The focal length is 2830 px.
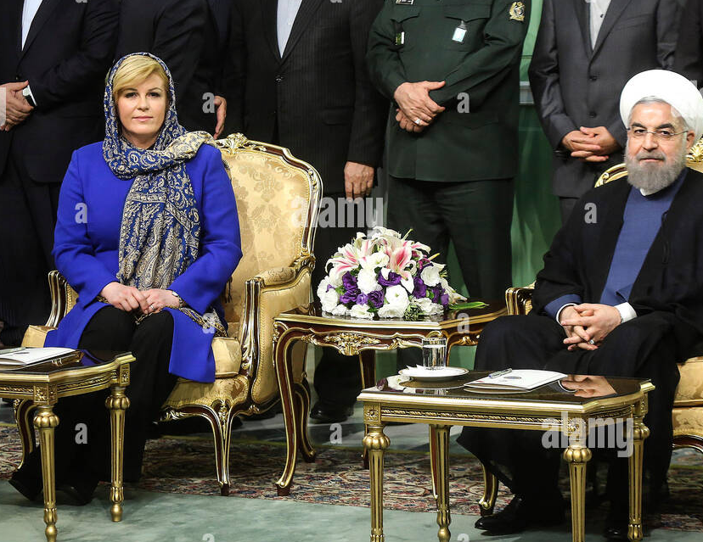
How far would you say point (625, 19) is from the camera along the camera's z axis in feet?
34.9

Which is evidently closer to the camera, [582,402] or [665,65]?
[582,402]

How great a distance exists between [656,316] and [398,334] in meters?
1.16

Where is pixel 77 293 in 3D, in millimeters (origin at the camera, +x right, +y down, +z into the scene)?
(-972, 81, 10051)

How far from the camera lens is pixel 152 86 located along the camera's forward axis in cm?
973

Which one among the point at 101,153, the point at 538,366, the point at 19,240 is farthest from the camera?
the point at 19,240

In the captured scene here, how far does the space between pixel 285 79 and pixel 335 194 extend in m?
0.51

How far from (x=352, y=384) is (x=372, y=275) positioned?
2.36m

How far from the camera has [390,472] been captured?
9873mm

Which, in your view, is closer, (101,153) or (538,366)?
(538,366)

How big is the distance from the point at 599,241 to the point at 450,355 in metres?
3.30

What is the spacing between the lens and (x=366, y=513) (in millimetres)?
8685

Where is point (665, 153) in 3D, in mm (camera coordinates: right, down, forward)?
(952, -355, 8597)

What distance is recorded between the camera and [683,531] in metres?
8.18

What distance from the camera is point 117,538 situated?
8.23 metres

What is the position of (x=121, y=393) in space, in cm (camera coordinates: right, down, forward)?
(-71, 38, 876)

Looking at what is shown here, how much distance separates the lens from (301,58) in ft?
37.3

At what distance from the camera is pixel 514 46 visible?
10779 mm

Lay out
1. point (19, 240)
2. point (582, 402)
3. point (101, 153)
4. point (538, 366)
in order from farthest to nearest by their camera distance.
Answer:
1. point (19, 240)
2. point (101, 153)
3. point (538, 366)
4. point (582, 402)

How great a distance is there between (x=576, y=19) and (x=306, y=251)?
1.43 meters

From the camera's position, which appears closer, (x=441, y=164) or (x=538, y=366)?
(x=538, y=366)

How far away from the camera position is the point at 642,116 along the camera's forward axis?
862 centimetres

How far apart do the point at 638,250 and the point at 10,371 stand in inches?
77.9
